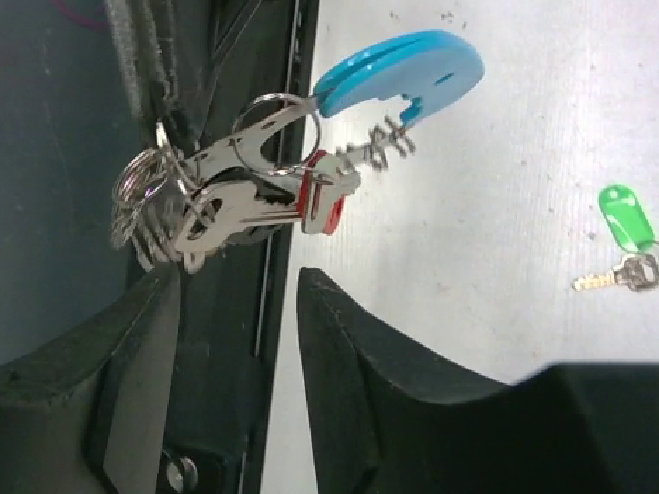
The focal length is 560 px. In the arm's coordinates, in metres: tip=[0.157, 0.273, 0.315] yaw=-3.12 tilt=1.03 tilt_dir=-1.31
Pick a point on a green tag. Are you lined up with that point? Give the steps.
Green tag: at (627, 222)
Spot straight below the gripper: (390, 278)
Offset right in the image ~ 0.163 m
Offset up in the image ~ 0.038 m
Image right, in the arm's axes = (cos(yaw), sin(yaw)) = (cos(-3.12), sin(-3.12)) = (-1.000, -0.022)
Image up, in the arm's axes = (-sin(yaw), cos(yaw)) = (0.022, -1.000)
Move = offset right * image right + offset up * image up = 0.163 * (-1.000, -0.022) + 0.038 * (0.022, -1.000) = (-0.162, -0.042) m
Goal = tip + move = (0.157, 0.273) + (-0.162, -0.042) = (-0.005, 0.231) m
Distance to move = sqrt((-0.162)**2 + (-0.042)**2) = 0.167 m
Lined up (within 0.02 m)? 0.167 >= 0.02, so no
